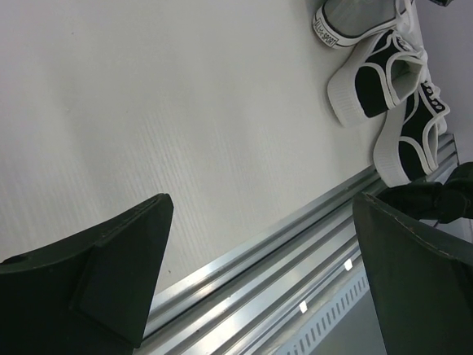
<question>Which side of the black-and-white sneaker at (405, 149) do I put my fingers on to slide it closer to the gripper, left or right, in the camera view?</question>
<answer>Right.</answer>
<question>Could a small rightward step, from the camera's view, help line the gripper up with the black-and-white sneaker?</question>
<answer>Yes.</answer>
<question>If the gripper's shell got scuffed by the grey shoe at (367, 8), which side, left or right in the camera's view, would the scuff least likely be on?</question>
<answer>Left.</answer>
